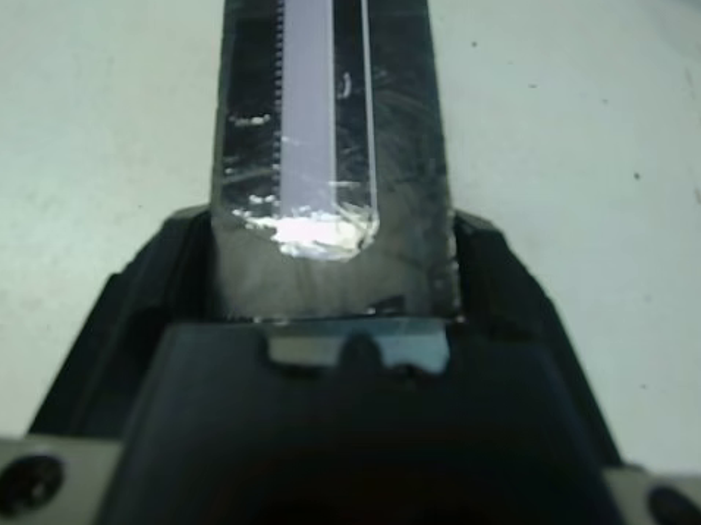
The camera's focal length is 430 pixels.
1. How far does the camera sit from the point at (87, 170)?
16.9 centimeters.
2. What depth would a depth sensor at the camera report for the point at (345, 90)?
11.0 centimeters.
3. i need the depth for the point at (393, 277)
9.6 centimeters.
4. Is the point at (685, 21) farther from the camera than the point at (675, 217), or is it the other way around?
The point at (685, 21).
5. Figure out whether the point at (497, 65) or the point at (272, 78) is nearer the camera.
The point at (272, 78).
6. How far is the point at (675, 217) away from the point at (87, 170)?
26.8 centimeters.
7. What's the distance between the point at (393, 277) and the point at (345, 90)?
5.1 centimeters.
